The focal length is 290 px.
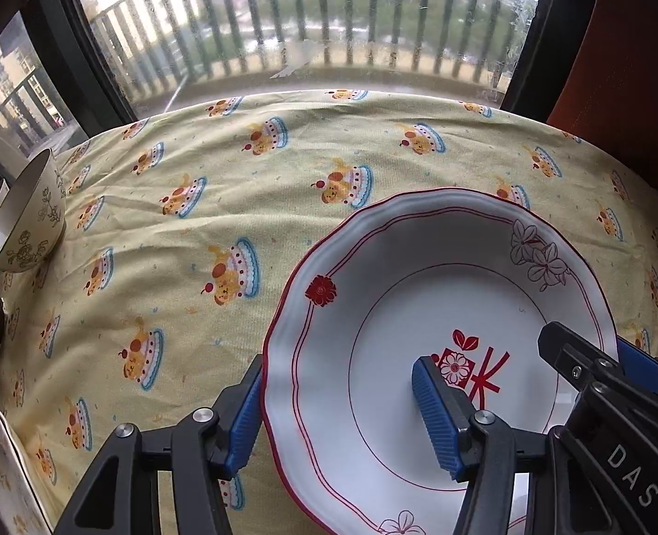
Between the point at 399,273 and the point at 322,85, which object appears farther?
the point at 322,85

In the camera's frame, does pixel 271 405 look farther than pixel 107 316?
No

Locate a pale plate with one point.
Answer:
(1, 472)

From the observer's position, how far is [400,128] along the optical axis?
7.86 inches

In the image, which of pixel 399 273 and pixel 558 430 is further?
pixel 399 273

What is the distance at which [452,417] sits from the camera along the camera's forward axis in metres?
0.073

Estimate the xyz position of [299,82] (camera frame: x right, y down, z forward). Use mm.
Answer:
(-196, -1172, 1525)

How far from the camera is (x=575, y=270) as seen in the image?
110 millimetres

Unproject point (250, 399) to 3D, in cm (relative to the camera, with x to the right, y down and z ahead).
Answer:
(-2.7, 4.4, 8.7)

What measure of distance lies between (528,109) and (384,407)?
47.3cm

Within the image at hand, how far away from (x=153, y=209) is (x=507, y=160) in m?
0.278

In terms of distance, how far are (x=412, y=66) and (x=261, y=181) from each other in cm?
188.7

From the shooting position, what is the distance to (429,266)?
0.133 m

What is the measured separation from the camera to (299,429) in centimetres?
9.3

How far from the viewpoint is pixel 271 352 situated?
0.101 metres

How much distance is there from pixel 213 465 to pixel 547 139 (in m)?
0.331

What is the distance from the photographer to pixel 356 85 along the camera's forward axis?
148.7cm

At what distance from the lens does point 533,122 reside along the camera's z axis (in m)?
0.202
